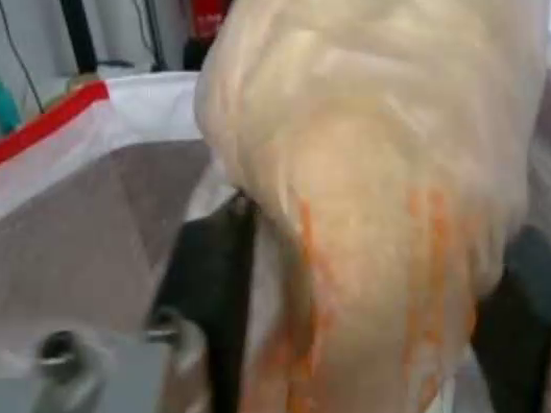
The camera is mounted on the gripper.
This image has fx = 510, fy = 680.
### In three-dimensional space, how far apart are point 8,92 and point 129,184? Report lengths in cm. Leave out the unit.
87.7

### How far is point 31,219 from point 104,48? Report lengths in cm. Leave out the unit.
157.2

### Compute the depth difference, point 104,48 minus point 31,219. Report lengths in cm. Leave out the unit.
146.0

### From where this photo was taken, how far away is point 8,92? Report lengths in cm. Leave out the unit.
102.1

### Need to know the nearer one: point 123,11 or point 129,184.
point 129,184

